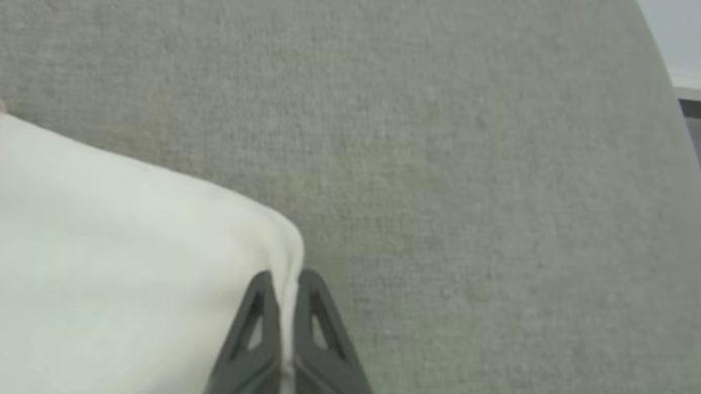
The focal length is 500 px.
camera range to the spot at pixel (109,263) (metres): 0.125
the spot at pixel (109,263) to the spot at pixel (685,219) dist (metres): 0.213
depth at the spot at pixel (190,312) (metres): 0.124
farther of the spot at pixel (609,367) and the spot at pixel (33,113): spot at pixel (609,367)
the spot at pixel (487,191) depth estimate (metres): 0.186
